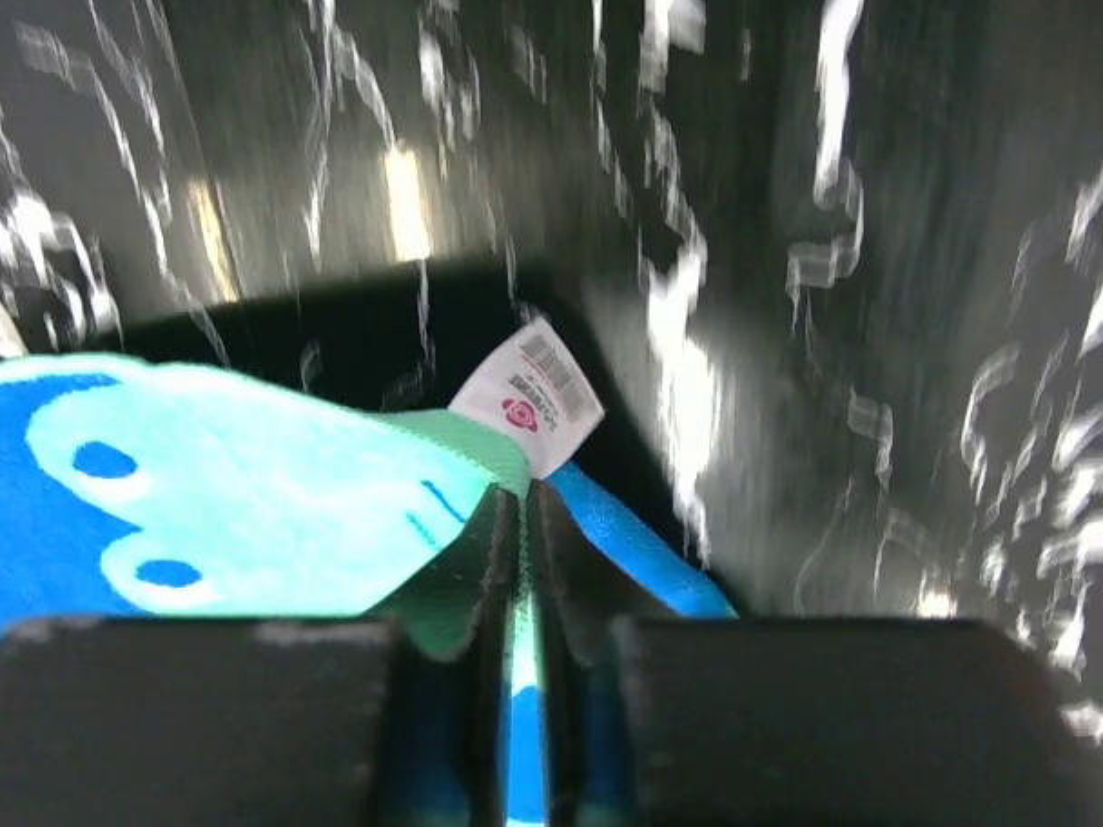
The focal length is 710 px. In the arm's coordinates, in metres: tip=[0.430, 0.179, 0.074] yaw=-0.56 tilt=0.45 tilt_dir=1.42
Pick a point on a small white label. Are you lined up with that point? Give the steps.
Small white label: at (528, 392)
Where the gripper would land: (547, 421)
Gap right in the image: about -0.005 m
Gap up in the image: about 0.006 m
Image right, in the arm's axes = (cos(yaw), sin(yaw)) = (cos(-0.56), sin(-0.56)) = (0.847, -0.531)
Image up, in the arm's axes = (-sin(yaw), cos(yaw)) = (0.531, 0.847)
Move = gap right * image right + gap up * image up = -0.005 * (0.847, -0.531) + 0.006 * (0.531, 0.847) = (-0.001, 0.008) m
New position = tip + move = (0.430, 0.179) + (-0.001, 0.008) = (0.429, 0.187) m
Distance to move = sqrt((-0.001)^2 + 0.008^2) = 0.008 m
Lined up (within 0.02 m)? 0.008 < 0.02, so yes
